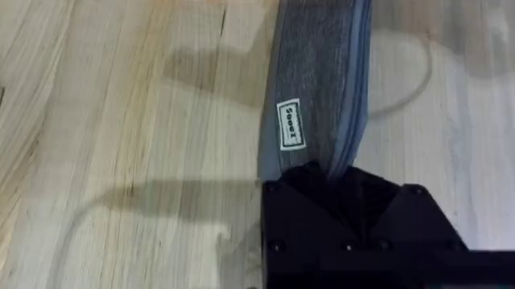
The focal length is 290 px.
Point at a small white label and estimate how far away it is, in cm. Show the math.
Pixel: (290, 124)
Edges: (286, 101), (293, 150)
Size in the image = sqrt((293 - 286)^2 + (150 - 101)^2) = 49 px
Real size ≈ 3.7 cm
Depth = focal length * real size / size in the image = 290 * 3.7 / 49 = 21.9 cm
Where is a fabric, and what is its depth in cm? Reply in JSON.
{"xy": [317, 120], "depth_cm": 19.8}
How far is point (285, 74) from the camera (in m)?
0.219
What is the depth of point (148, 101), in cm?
25.7
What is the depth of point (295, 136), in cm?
21.1
